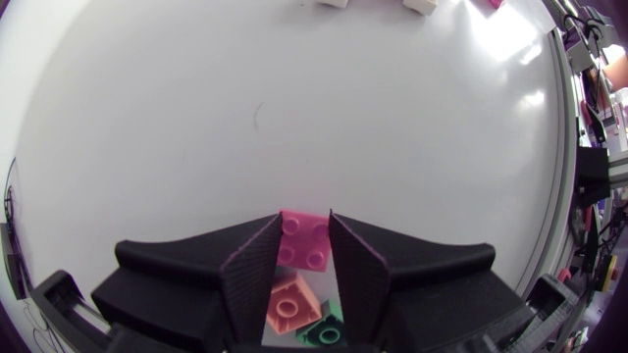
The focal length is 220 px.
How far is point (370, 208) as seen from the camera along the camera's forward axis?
14.3cm

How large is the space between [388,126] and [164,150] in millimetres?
172

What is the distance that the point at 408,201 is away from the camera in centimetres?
14.3

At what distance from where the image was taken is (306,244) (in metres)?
0.12

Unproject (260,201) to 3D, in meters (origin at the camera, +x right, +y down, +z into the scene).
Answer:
(-0.029, 0.028, 0.145)

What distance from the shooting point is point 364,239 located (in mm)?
68

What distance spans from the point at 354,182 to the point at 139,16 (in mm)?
320

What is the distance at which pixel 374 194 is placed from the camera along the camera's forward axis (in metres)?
0.14

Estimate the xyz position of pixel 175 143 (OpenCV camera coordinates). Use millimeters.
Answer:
(-100, -12, 153)

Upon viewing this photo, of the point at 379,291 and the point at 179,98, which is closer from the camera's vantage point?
the point at 379,291

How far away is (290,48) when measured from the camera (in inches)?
6.45

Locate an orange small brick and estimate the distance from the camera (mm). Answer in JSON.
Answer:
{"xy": [292, 304], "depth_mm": 115}

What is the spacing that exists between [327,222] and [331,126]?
6.6 centimetres

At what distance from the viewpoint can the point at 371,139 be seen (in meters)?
0.15

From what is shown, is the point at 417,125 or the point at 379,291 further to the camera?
the point at 417,125

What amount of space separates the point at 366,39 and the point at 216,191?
17.0 cm

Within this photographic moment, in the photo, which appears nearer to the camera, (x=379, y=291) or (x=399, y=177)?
(x=379, y=291)

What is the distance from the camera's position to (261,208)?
0.14 m
